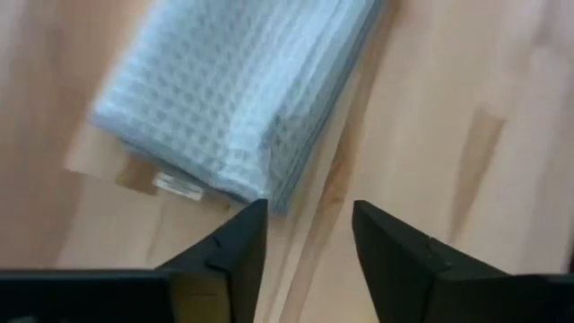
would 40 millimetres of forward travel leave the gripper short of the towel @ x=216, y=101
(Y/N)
Y
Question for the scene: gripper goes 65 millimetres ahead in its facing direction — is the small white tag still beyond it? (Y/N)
N
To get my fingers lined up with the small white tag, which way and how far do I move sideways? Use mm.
The horizontal offset in the image from the tool tip to the small white tag is 75 millimetres left.
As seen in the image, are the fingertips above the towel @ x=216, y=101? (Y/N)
N.
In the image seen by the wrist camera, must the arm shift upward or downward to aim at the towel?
In this camera frame, the fingers aim at the towel once they move up.
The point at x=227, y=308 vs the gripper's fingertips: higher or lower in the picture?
In the picture, the point at x=227, y=308 appears lower than the gripper's fingertips.
